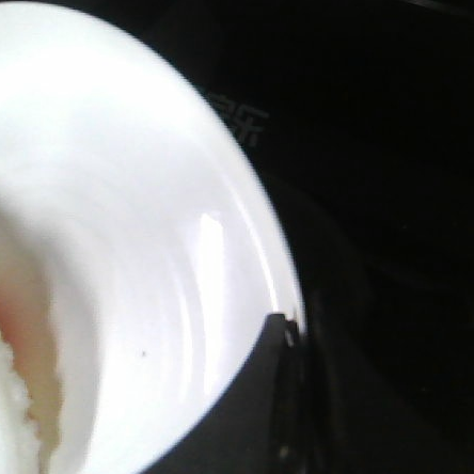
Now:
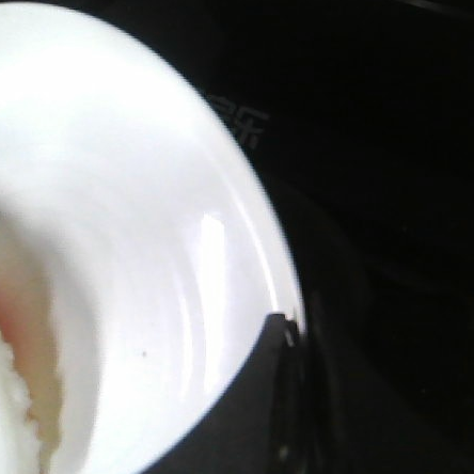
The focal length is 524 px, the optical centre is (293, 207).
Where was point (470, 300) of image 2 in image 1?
[470, 299]
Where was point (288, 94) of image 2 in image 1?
[288, 93]
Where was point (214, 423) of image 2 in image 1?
on the gripper
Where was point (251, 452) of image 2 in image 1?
on the gripper
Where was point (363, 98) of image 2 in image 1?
[363, 97]
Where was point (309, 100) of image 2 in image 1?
[309, 99]
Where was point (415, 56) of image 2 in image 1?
[415, 54]
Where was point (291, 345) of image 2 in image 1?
on the gripper
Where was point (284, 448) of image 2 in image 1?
on the gripper
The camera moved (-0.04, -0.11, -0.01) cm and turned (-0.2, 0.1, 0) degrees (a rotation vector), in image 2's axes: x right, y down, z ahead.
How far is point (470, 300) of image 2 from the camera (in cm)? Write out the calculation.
Same point in image 1: (470, 299)
Lens distortion: small
Without the rotation = (470, 299) rotated by (0.2, -0.1, 0) degrees = (469, 297)
Parallax in y = 297 − 300 = -3 px, too small to triangulate
Depth by eye ≈ 17.8 cm
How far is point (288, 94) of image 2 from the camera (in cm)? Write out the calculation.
Same point in image 1: (288, 93)
Lens distortion: small
Without the rotation = (288, 93) rotated by (0.2, -0.1, 0) degrees = (287, 91)
Parallax in y = 91 − 94 = -3 px, too small to triangulate
Depth by eye ≈ 20.7 cm
